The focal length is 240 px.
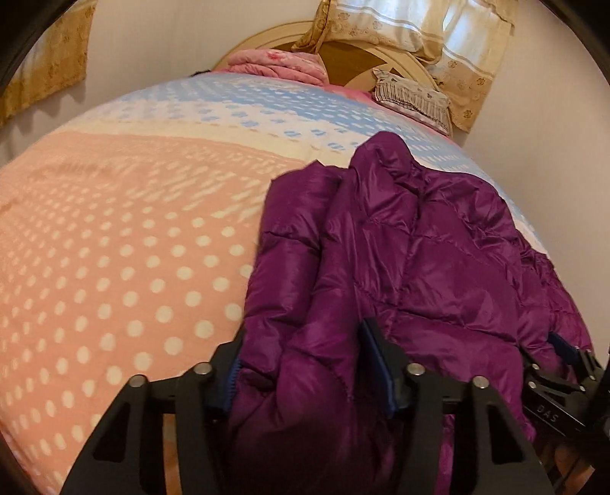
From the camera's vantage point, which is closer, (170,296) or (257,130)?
(170,296)

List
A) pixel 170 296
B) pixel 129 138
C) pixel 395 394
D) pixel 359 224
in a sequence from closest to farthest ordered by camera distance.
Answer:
pixel 395 394 < pixel 170 296 < pixel 359 224 < pixel 129 138

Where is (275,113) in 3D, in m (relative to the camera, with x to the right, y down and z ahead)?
(-0.065, -0.294, 0.397)

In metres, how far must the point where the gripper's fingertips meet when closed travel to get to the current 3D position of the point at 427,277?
0.08

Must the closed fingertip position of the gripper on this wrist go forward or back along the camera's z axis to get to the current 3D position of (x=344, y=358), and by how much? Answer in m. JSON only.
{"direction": "back", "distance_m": 0.038}

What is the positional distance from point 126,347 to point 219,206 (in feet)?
0.41

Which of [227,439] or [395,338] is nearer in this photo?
[227,439]

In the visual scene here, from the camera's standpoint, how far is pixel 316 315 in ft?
0.34

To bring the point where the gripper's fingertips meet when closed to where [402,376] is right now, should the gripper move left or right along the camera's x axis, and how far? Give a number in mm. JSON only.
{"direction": "right", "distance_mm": 33}

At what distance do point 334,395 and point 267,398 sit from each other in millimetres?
26

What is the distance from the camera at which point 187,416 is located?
1.94 inches

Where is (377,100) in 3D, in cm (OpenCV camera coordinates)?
(40.6, -94.2, 110.2)

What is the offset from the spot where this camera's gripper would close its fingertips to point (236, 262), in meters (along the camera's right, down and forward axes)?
(-0.045, -0.034, 0.014)

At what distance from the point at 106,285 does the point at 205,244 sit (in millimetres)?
73

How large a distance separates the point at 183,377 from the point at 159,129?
358mm

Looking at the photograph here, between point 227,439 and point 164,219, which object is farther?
point 164,219

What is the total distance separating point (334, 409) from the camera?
0.08m

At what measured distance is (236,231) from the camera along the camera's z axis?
0.534ft

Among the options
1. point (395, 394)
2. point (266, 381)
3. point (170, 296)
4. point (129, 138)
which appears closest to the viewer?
point (395, 394)

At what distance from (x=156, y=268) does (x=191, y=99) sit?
0.50 m

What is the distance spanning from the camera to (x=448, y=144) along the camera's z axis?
2.929ft

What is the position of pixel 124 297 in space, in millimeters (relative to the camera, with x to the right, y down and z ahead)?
(-104, 20, 103)

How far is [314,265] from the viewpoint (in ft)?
0.42

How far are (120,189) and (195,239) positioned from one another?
4.30 inches

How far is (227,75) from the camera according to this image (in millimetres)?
786

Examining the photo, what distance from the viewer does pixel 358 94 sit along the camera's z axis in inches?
44.08

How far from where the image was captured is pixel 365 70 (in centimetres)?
116.7
